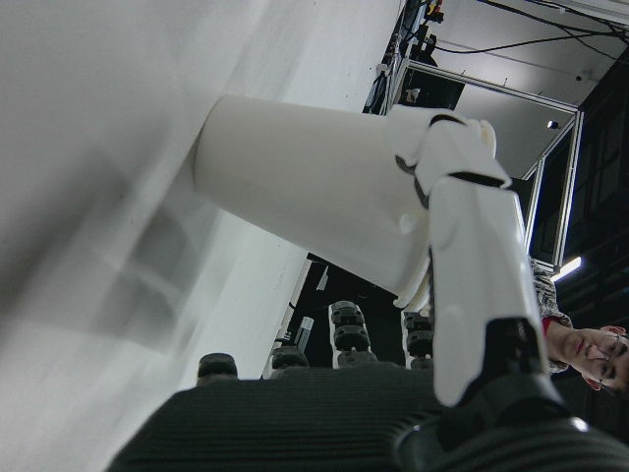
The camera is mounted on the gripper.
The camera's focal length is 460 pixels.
Q: Point to the white cup, then give the depth in centimeters. Answer "null" if you can't see it.
A: (305, 183), 18.1cm
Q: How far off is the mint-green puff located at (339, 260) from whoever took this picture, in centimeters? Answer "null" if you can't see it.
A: null
